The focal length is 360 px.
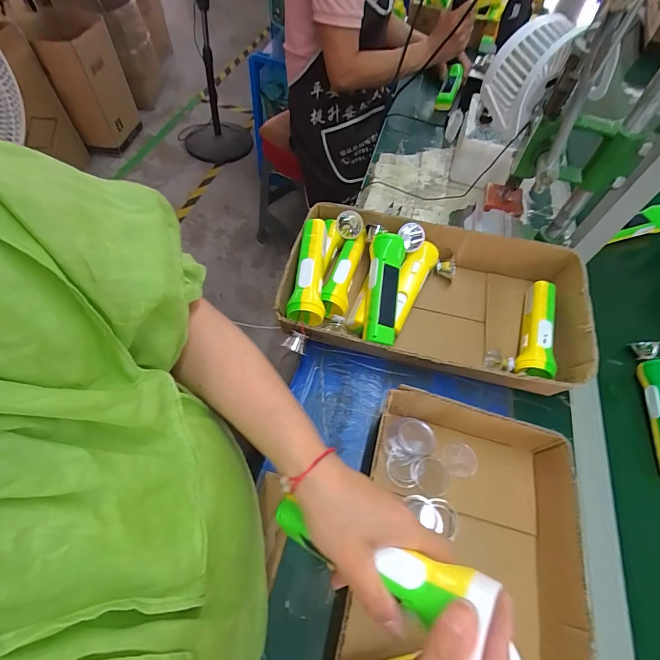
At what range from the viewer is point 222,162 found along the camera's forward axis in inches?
85.13

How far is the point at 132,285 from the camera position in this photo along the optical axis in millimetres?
209

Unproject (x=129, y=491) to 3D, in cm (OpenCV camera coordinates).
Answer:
(-11.0, 8.8, 19.6)

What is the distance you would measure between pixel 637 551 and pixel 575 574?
75.7 centimetres

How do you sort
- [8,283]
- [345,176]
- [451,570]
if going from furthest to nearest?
[345,176] > [451,570] > [8,283]

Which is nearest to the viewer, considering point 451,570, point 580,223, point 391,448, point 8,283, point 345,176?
point 8,283

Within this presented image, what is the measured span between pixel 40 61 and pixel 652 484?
10.197 feet

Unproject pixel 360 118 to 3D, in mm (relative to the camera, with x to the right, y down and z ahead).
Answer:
(92, -630, 1068)

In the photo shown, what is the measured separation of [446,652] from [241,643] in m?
0.161

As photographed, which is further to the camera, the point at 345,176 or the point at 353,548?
the point at 345,176

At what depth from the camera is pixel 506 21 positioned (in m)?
0.696

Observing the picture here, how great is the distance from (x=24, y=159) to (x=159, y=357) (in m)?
0.137

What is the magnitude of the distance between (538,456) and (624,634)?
0.818ft

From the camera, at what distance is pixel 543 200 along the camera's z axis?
2.530 ft

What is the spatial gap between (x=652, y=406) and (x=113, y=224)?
0.699 metres

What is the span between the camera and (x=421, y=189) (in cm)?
76.8

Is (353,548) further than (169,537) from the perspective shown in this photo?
Yes

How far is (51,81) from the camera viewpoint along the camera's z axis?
191.1 cm

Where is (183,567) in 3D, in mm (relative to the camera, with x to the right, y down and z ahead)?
(-89, 144, 217)

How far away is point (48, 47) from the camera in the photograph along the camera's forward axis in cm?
183.1

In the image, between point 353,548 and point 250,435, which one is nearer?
point 353,548

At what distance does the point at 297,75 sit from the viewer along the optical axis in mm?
1068

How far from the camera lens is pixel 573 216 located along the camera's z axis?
24.03 inches
